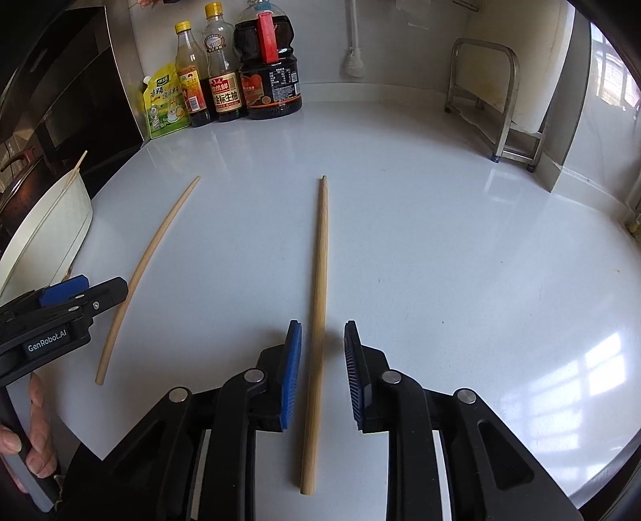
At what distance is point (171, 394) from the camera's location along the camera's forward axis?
0.203ft

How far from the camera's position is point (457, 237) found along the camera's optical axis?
0.559ft

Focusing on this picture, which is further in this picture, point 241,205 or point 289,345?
point 241,205

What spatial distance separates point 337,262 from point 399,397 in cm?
10.9

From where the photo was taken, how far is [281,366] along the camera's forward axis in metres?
0.086

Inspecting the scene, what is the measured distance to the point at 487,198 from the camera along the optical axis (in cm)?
19.9

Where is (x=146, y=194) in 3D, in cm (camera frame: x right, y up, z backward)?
(-23.2, 10.4, -25.2)

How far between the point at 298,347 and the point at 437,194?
0.600 ft

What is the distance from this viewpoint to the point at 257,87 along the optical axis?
304mm

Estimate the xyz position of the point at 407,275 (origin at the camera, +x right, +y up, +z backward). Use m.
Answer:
(0.055, -0.001, -0.153)

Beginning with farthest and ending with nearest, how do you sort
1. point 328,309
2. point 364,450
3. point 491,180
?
point 491,180 → point 328,309 → point 364,450

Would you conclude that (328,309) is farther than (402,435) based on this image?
Yes

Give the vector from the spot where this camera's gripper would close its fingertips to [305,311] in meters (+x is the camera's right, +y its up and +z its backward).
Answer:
(-0.011, 0.014, -0.015)

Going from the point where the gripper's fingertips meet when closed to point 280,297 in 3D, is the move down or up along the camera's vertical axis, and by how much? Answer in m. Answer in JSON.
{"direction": "up", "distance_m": 0.021}

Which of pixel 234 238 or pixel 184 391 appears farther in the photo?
pixel 234 238

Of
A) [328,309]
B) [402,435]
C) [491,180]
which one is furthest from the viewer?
[491,180]

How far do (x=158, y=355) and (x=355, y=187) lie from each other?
20.8 cm

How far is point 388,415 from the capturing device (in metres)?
0.064

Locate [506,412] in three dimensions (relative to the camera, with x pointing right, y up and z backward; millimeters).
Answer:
(105, -79, -93)

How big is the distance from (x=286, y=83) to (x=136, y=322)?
1.289 ft

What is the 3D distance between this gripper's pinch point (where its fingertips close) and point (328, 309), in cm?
2.1

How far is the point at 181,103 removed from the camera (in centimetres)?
37.5

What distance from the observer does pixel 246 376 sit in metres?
0.075

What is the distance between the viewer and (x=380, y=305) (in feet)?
0.468

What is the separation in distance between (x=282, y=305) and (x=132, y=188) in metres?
0.329

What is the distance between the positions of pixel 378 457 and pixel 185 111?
2.048ft

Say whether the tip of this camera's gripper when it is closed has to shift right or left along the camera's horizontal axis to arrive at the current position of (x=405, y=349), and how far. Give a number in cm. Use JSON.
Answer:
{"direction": "right", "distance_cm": 4.4}
